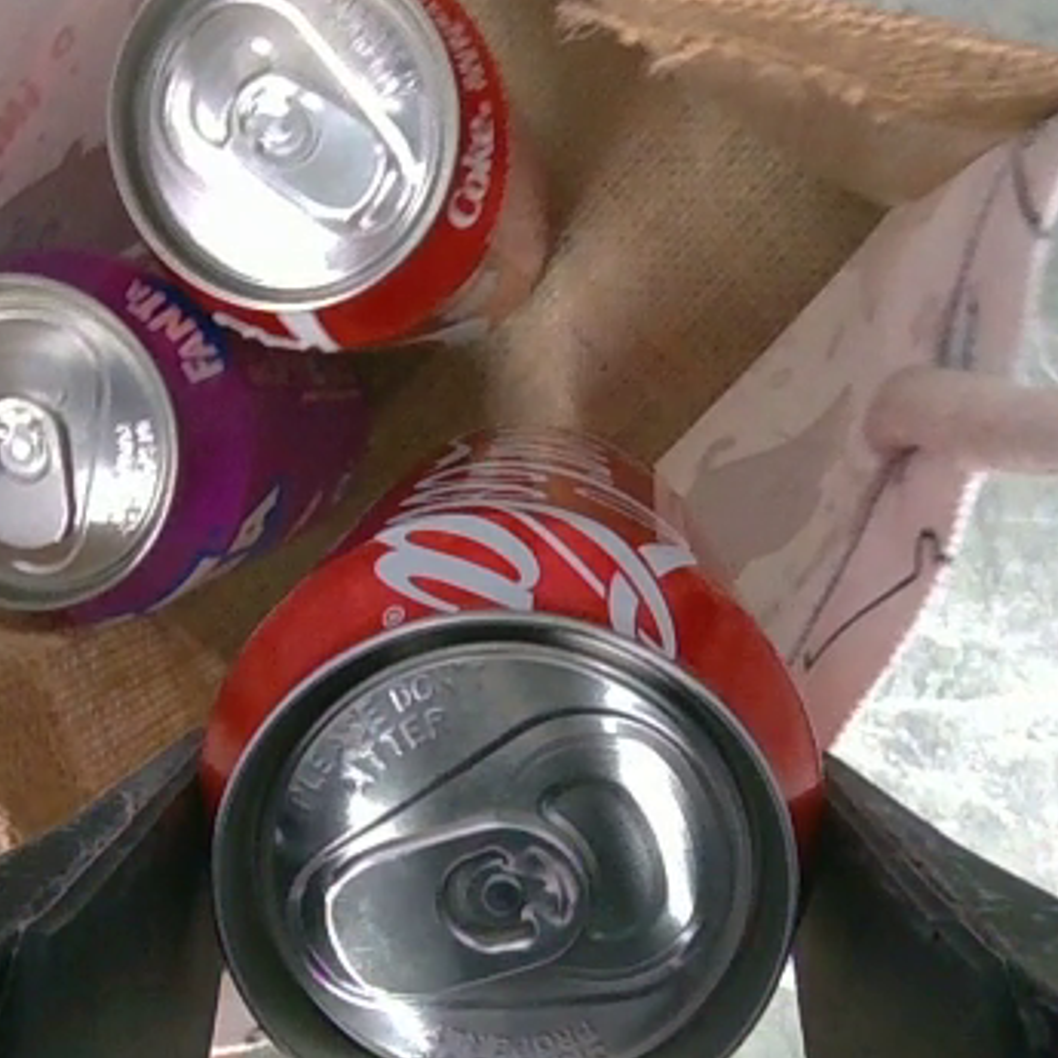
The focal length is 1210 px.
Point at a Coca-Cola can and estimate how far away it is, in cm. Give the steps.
Pixel: (320, 151)
Endpoints: (111, 157), (512, 122)
Size in the image = √((512 − 111)² + (157 − 122)²) = 403 px
Actual size ≈ 6.2 cm
Depth = focal length × actual size / size in the image = 1210 × 6.2 / 403 = 18.6 cm
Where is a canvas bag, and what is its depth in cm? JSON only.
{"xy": [722, 182], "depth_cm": 28.0}
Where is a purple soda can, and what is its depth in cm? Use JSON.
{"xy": [81, 449], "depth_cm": 19.3}
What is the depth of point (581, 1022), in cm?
11.4
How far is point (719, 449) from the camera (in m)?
0.277
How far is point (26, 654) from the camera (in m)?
0.191
